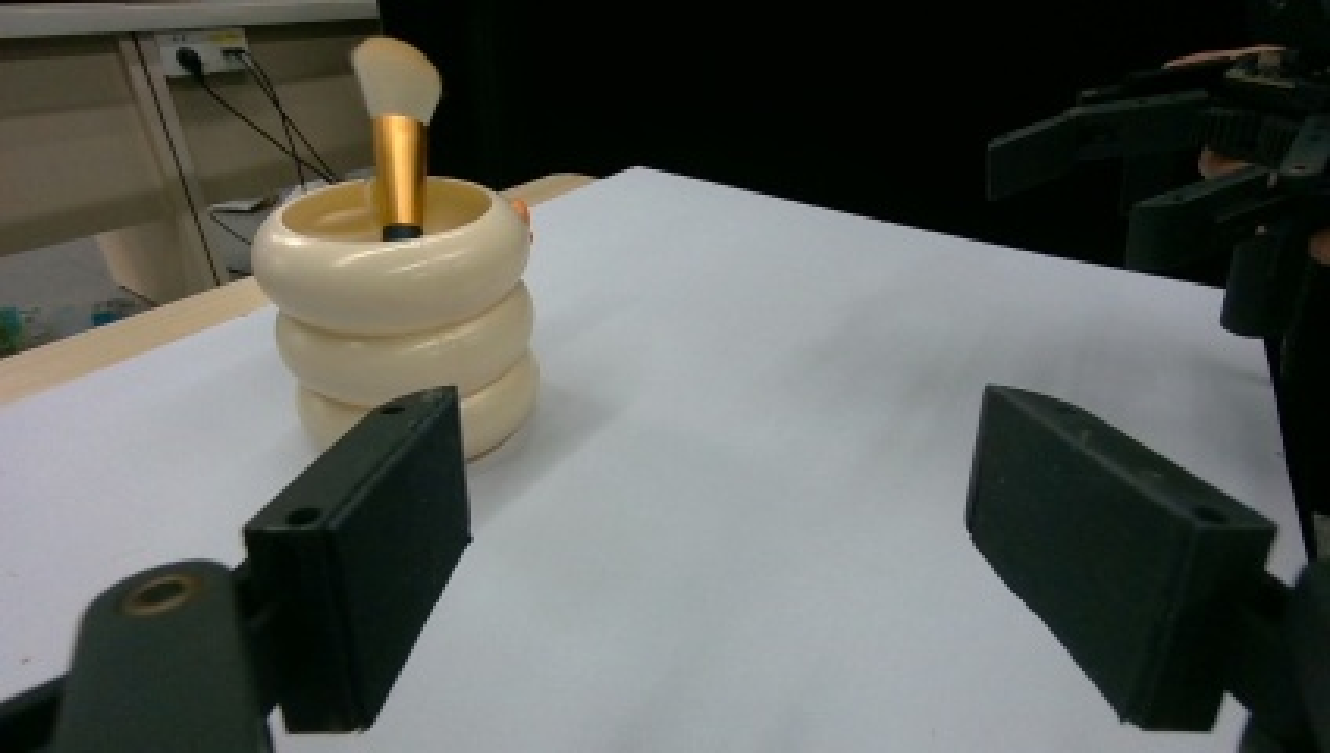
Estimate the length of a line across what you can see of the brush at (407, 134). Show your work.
True size ~ 7.6 cm
Opposite edges: (391, 39), (423, 221)
Apparent size = sqrt((423 - 391)**2 + (221 - 39)**2) = 185 px
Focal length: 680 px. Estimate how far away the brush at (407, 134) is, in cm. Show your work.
Depth = focal length * true size / apparent size = 680 * 7.6 / 185 = 27.9 cm
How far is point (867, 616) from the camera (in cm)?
23.4
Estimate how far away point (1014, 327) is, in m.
0.422
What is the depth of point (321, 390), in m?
0.258
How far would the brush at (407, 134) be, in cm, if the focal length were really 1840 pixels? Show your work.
Depth = focal length * true size / apparent size = 1840 * 7.6 / 185 = 75.6 cm
